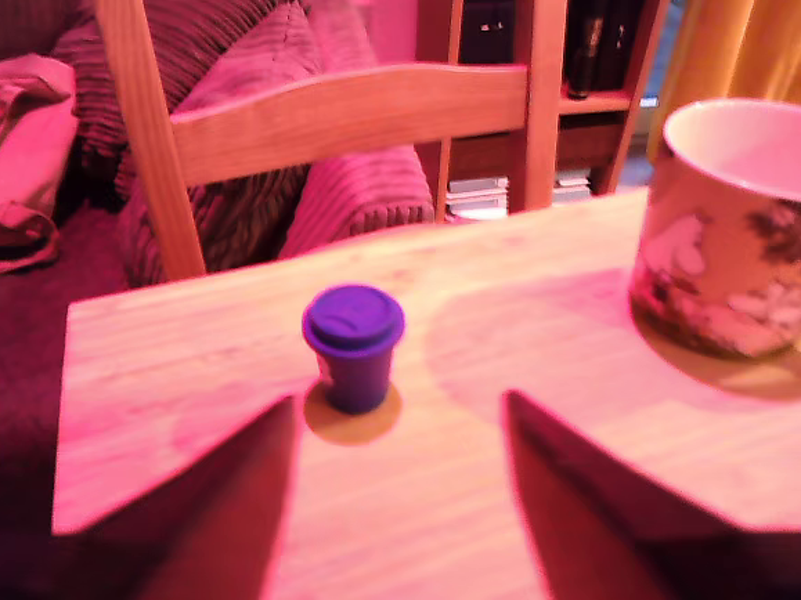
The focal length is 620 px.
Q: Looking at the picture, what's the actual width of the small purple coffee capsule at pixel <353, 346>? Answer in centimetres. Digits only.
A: 3.1
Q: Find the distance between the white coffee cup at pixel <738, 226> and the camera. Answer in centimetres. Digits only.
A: 21.8
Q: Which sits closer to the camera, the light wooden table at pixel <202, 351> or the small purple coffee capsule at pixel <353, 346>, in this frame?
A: small purple coffee capsule
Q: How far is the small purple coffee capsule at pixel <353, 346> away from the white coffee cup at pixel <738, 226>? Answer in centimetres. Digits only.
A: 14.0
